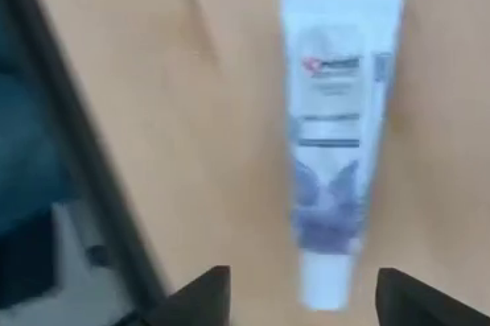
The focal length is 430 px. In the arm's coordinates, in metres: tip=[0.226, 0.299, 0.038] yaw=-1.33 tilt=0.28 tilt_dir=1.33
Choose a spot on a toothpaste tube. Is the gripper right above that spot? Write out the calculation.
Toothpaste tube: pixel (334, 141)
Where the gripper would land: (328, 247)
Error right in the image ≈ 0.001 m
Error up in the image ≈ 0.034 m
Image right, in the arm's axes = (cos(yaw), sin(yaw)) = (cos(-1.33), sin(-1.33)) = (0.238, -0.971)
Image up, in the arm's axes = (-sin(yaw), cos(yaw)) = (0.971, 0.238)
Move = error right × image right + error up × image up = 0.001 × (0.238, -0.971) + 0.034 × (0.971, 0.238) = (0.033, 0.007) m
Goal = tip + move = (0.226, 0.299) + (0.033, 0.007) = (0.259, 0.306) m
Length of the move = √(0.033² + 0.007²) = 0.034 m
Lined up (within 0.02 m)? 0.034 ≥ 0.02, so no
